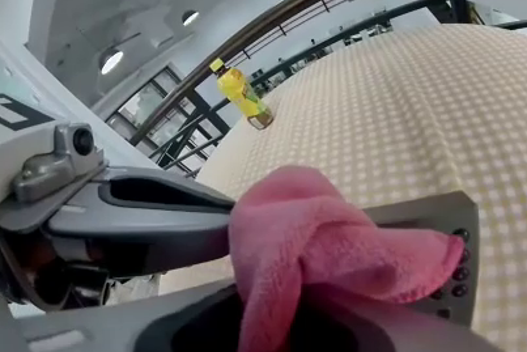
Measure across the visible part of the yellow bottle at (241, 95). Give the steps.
True size ≈ 21.8 cm
Edges: (215, 60), (265, 127)
Size in pixels = √((265 - 215)² + (127 - 60)²) = 84 px
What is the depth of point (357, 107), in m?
0.352
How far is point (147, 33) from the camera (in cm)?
364.6
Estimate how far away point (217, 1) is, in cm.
495.5
